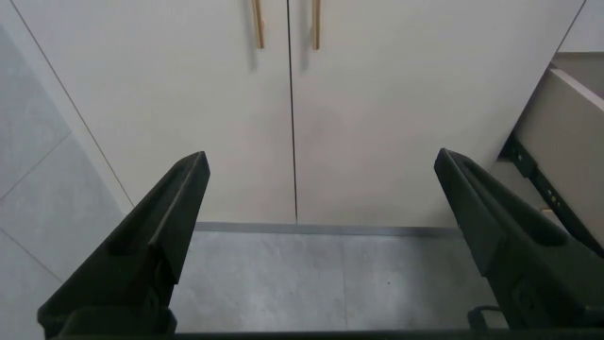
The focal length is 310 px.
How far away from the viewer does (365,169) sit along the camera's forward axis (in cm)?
66.5

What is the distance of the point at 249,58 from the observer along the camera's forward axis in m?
0.49

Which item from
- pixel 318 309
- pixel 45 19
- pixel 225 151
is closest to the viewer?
pixel 45 19

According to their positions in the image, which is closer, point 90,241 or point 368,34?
point 368,34

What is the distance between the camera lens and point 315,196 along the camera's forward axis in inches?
28.90

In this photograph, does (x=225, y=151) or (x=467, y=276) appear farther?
(x=467, y=276)

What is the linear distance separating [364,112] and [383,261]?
1.544ft

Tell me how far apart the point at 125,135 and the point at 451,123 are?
2.071ft

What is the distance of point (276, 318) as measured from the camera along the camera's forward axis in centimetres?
75.0

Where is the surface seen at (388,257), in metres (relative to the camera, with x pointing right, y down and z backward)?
(0.245, 0.237, -0.861)

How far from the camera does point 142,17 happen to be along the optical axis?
0.45 m

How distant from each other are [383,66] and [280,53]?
16.8 cm

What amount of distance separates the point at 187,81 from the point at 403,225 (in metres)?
0.61

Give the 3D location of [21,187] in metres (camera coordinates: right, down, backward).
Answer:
(-0.460, 0.024, -0.500)

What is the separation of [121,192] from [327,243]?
1.819 ft

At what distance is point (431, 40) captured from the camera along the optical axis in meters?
0.47

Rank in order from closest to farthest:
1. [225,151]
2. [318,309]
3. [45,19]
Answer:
[45,19] < [225,151] < [318,309]

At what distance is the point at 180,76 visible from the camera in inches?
20.37

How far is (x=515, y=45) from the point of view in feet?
1.55

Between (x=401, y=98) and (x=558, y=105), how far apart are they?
0.803 ft

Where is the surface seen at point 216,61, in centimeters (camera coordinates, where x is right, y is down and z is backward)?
(-13.7, -18.0, -50.0)

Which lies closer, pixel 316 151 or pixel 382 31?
pixel 382 31

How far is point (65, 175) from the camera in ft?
1.94
